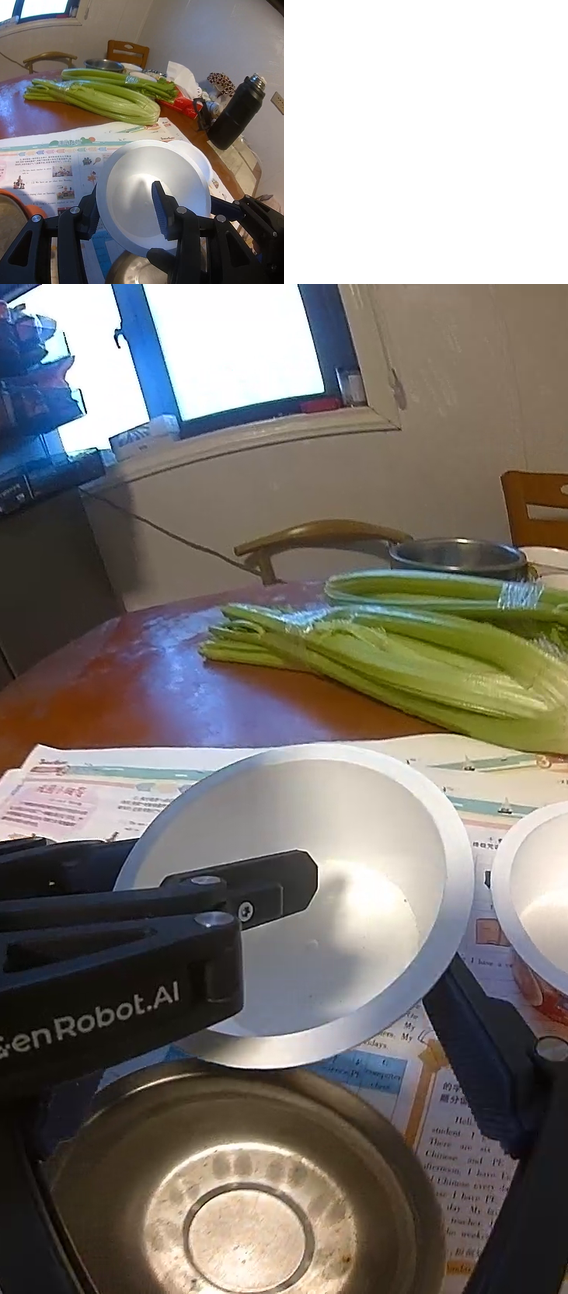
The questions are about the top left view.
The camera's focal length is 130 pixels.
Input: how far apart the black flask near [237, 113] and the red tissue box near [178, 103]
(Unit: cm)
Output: Roughly 21.0 centimetres
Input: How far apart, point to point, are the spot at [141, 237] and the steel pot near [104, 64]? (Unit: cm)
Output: Roughly 59.4 centimetres
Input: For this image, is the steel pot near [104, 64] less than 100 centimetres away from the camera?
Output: Yep
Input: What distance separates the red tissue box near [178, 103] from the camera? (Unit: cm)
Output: Roughly 45.2 centimetres
